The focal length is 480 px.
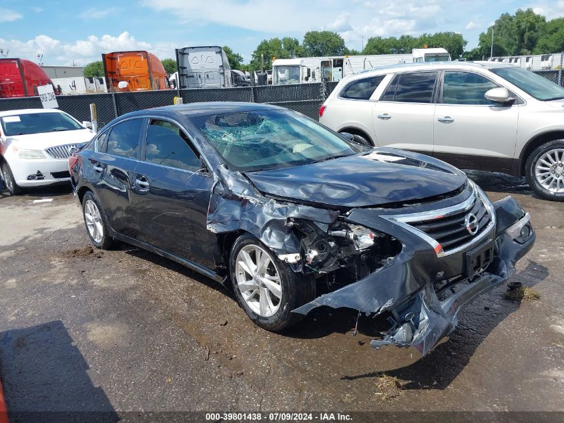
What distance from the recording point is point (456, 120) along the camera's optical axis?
23.1ft

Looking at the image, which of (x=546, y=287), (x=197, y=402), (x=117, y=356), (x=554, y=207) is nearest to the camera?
(x=197, y=402)

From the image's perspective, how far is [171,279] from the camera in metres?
4.82

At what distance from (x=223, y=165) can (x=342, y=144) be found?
53.2 inches

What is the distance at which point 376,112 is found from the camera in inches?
305

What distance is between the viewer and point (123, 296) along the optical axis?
14.8ft

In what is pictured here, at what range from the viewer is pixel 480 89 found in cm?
700

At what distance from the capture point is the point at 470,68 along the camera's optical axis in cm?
709

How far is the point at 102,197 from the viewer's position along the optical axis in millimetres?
5332

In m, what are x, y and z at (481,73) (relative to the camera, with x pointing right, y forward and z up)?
(2.89, 7.01, 1.99)

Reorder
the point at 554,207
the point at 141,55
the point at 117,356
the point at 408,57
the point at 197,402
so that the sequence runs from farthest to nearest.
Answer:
1. the point at 408,57
2. the point at 141,55
3. the point at 554,207
4. the point at 117,356
5. the point at 197,402

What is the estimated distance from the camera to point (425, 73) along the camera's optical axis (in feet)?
24.6

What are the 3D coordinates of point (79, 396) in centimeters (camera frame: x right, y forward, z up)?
(-127, 304, -116)

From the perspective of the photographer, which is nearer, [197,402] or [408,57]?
[197,402]

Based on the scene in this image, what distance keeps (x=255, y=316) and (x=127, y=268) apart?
218 cm

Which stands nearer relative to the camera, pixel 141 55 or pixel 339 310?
pixel 339 310

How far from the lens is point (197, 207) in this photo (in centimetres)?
390

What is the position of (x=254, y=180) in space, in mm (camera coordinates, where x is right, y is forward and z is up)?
(-203, 3582, 232)

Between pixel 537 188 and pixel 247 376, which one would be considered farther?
pixel 537 188

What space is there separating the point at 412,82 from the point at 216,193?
4984mm

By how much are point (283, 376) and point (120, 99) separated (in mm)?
13190

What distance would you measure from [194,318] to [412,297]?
1.88m

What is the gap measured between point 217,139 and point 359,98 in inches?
180
